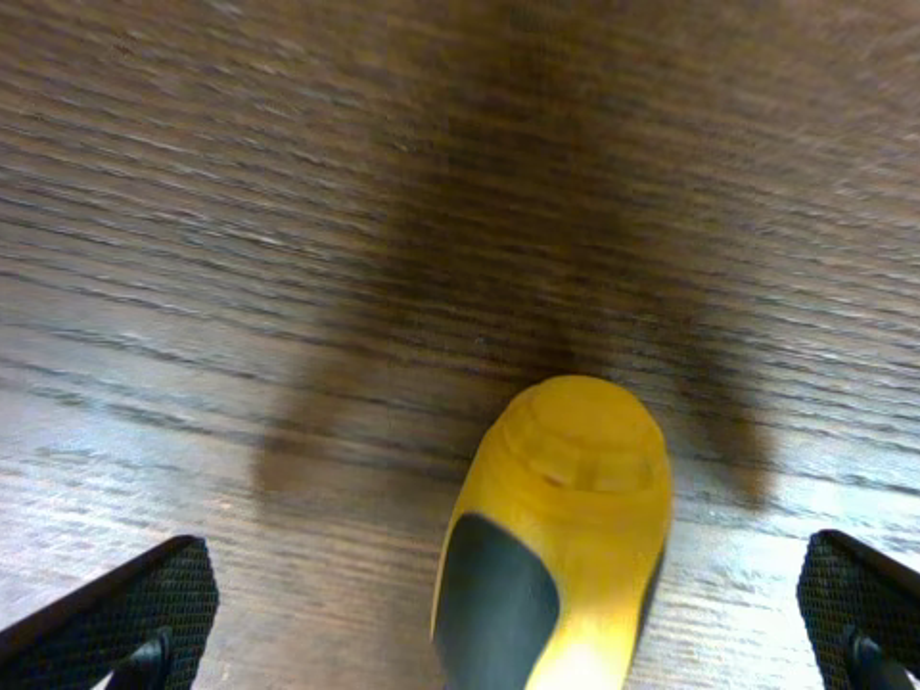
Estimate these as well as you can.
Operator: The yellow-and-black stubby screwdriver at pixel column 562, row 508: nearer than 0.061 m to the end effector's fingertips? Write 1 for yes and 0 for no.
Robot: 1
